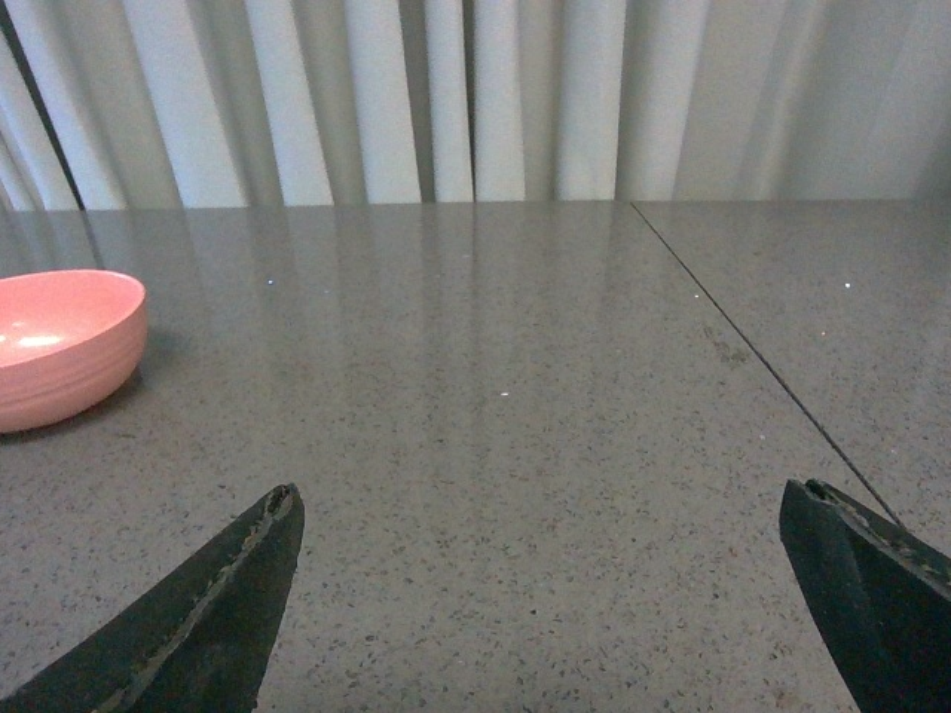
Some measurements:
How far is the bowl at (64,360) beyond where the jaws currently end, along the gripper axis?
0.175 m.
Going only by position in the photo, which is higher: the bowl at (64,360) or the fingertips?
The bowl at (64,360).
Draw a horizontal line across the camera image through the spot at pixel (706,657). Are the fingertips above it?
Yes.
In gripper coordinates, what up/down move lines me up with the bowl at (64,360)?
Down by 0.074 m.
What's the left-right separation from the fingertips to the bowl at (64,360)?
Left by 0.212 m.
